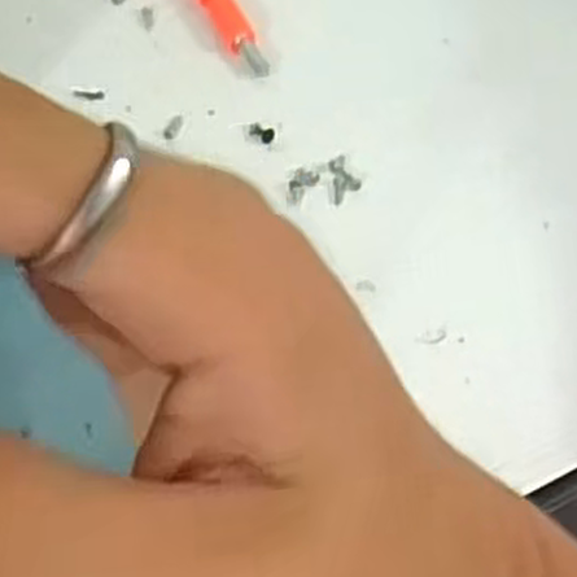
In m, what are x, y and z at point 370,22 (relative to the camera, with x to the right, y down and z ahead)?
(0.039, -0.130, 0.483)

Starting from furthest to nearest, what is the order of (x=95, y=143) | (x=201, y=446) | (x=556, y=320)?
(x=556, y=320)
(x=201, y=446)
(x=95, y=143)

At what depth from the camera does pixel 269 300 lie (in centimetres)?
14.4

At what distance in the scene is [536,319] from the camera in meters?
0.390

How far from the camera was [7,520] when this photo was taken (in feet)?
0.432

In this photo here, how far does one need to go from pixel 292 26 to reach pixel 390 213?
0.124 meters

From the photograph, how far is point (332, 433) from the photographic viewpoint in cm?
15.2

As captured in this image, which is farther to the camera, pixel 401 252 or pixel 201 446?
pixel 401 252

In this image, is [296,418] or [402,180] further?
[402,180]

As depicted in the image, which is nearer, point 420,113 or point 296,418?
point 296,418

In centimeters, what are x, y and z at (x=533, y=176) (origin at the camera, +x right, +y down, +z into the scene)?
(10.6, -4.8, 42.6)

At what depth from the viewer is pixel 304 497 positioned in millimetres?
151

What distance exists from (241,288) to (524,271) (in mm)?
280

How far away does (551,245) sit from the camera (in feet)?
1.334

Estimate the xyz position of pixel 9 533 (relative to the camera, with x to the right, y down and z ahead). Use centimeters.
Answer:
(-3.3, 2.9, 13.2)

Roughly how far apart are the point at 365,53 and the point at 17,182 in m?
0.367

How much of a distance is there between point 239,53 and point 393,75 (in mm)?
74

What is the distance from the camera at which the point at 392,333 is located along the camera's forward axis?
15.27 inches

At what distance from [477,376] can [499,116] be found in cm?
13.3

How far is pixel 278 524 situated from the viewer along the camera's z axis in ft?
0.489

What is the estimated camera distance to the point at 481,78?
45.9 cm

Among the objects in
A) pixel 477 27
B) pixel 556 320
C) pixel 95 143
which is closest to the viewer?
pixel 95 143

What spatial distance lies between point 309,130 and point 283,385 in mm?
316
